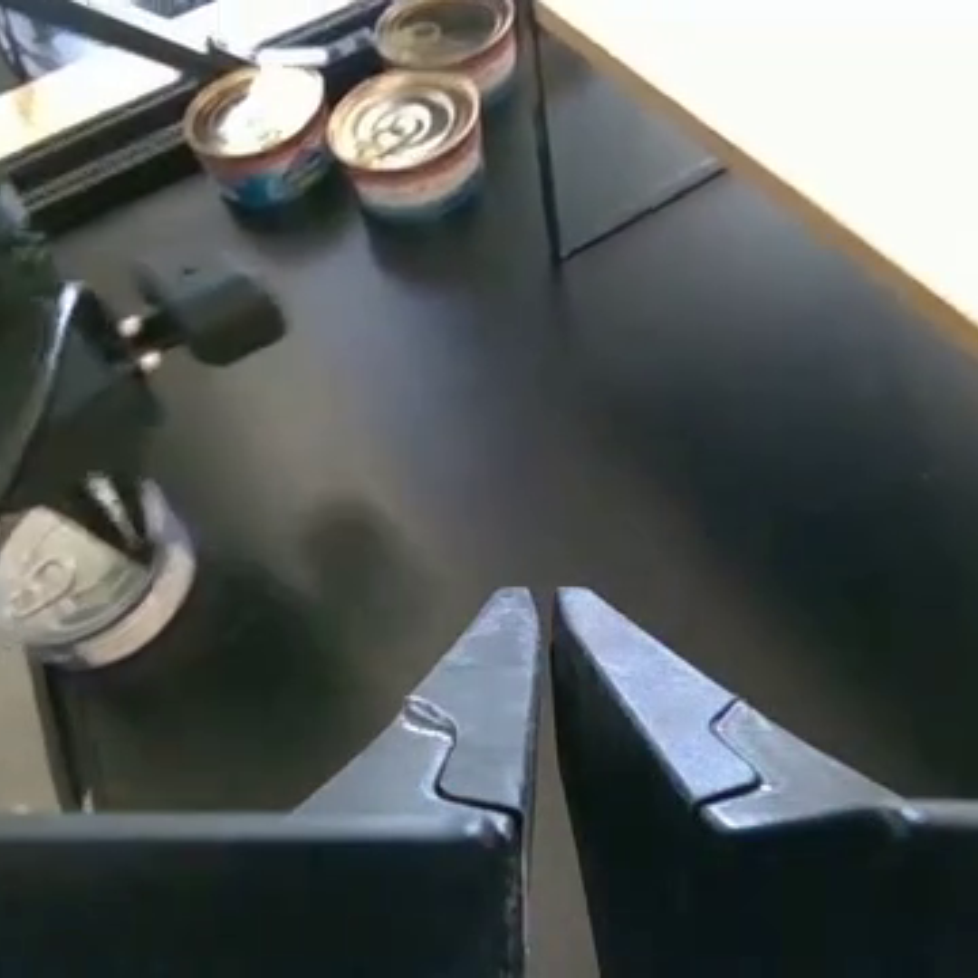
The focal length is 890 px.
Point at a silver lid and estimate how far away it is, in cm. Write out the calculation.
Location: (403, 120)
Endpoints: (332, 120), (474, 120)
Apparent size = 474 - 332 = 142 px
Real size ≈ 8.2 cm
Depth = focal length * real size / apparent size = 890 * 8.2 / 142 = 51.4 cm
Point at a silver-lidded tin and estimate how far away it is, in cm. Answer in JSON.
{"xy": [77, 599], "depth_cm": 37.9}
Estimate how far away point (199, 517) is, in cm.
43.4
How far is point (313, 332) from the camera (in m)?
0.490
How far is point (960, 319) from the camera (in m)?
0.240
